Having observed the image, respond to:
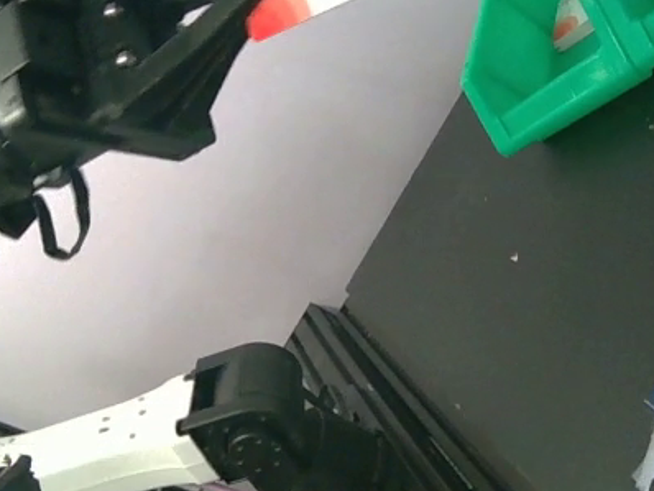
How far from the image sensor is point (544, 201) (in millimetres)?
468

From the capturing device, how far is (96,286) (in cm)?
70.7

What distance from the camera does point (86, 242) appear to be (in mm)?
694

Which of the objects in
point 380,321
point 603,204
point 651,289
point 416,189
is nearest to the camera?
point 651,289

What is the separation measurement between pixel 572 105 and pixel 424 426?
248 mm

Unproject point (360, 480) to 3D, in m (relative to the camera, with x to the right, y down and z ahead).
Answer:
(0.024, 0.164, 0.443)

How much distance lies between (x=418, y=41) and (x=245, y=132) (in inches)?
8.64

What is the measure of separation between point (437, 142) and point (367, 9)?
16.9 cm

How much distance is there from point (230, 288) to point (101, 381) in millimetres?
184

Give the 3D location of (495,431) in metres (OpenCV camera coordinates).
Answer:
(0.105, 0.116, 0.397)

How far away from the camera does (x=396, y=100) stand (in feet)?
2.435

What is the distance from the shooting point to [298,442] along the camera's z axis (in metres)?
0.410

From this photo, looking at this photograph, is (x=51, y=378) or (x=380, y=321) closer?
(x=380, y=321)

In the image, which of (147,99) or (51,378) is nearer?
(147,99)

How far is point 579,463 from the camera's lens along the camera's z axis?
1.083 ft

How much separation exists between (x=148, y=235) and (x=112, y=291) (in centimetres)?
7.5

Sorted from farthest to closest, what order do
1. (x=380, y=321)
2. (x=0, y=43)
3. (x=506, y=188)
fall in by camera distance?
(x=380, y=321) > (x=506, y=188) > (x=0, y=43)

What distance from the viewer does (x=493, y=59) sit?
1.679 feet

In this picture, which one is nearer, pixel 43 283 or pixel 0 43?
pixel 0 43

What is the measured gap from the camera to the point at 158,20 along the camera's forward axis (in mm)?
268

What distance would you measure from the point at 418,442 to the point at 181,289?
0.375 m

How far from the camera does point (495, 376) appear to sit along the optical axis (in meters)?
0.422

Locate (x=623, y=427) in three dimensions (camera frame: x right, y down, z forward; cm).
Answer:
(14.9, 9.2, 31.7)
